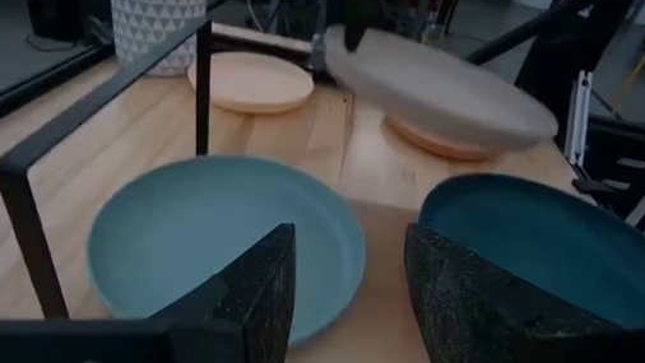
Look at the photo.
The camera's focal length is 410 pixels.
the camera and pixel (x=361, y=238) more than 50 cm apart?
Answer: no
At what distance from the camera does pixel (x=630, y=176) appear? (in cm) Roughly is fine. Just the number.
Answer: 71
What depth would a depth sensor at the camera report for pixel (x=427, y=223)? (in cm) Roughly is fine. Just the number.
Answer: 29
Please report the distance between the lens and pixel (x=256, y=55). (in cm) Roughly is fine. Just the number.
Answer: 69
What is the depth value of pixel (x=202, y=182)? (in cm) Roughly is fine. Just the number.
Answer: 34
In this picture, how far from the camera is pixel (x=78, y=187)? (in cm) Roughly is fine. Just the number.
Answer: 38
